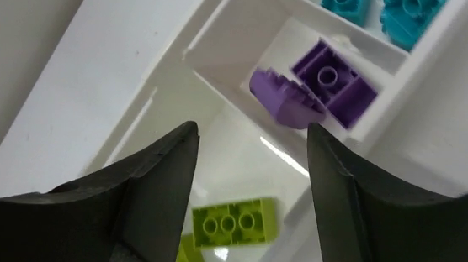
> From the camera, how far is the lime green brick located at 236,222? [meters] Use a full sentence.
The z-distance from the camera to the lime green brick located at 236,222 is 0.242 meters.
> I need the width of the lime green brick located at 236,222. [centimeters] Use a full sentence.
Edge to edge, the lime green brick located at 236,222 spans 3.0 centimeters.
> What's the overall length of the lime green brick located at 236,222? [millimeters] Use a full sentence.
Physically, the lime green brick located at 236,222 is about 66 millimeters in length.
